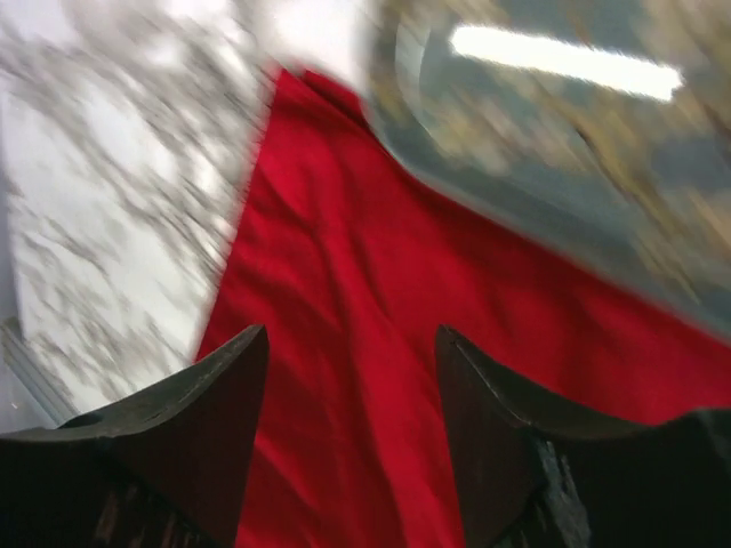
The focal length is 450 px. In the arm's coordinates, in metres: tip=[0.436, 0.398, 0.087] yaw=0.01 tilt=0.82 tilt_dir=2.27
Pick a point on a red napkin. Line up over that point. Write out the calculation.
Red napkin: pixel (351, 262)
Spot straight below the gripper: (431, 289)
Gap right in the image ≈ -0.042 m
Gap up in the image ≈ 0.007 m
Image right, in the arm's axes = (cos(yaw), sin(yaw)) = (cos(0.01), sin(0.01)) = (1.000, 0.010)
Image up, in the arm's axes = (-sin(yaw), cos(yaw)) = (-0.010, 1.000)
Move = gap right · image right + gap up · image up = -0.042 · (1.000, 0.010) + 0.007 · (-0.010, 1.000) = (-0.042, 0.007) m
New position = tip + move = (0.436, 0.398) + (-0.042, 0.007) = (0.394, 0.405) m
Length of the move = √((-0.042)² + 0.007²) = 0.043 m
Lined up before moving (within 0.02 m)? 0.043 ≥ 0.02, so no
